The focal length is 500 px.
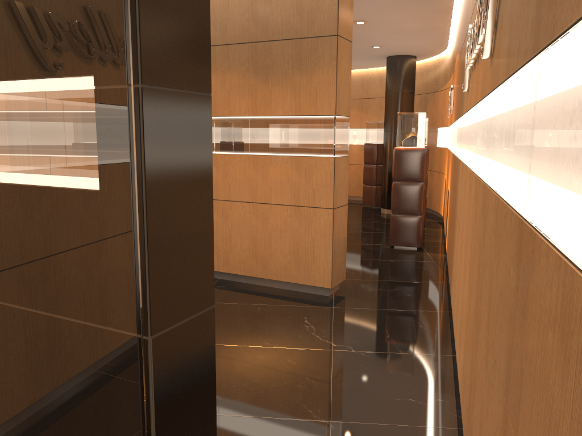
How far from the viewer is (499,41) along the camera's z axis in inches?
79.0

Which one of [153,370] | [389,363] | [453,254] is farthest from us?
[453,254]

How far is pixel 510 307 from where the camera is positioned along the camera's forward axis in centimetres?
139

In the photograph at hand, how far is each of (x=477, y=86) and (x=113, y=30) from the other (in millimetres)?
2245

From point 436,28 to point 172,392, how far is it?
289 inches

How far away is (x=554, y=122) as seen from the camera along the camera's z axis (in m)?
1.01

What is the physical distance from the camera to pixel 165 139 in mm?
1785

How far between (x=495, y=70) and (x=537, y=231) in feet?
3.98

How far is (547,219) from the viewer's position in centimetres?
103

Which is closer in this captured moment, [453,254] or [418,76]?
[453,254]

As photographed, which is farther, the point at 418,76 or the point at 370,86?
the point at 370,86

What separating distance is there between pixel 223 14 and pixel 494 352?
467 cm

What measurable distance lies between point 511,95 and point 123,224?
4.36ft

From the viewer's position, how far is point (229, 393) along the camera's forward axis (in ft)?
10.7

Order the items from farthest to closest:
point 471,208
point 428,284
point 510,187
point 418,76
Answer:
point 418,76 → point 428,284 → point 471,208 → point 510,187

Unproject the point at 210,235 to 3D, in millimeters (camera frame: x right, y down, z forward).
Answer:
(-331, 71, 2078)

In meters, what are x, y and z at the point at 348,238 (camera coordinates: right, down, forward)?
(0.94, 0.33, 8.28)

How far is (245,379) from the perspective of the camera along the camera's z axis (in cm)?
345

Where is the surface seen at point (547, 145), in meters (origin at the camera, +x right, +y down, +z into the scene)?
(0.54, -0.16, 1.07)

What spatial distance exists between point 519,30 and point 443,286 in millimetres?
4480

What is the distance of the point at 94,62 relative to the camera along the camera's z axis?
147cm

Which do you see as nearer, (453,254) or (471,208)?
(471,208)

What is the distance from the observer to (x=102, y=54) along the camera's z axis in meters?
1.50
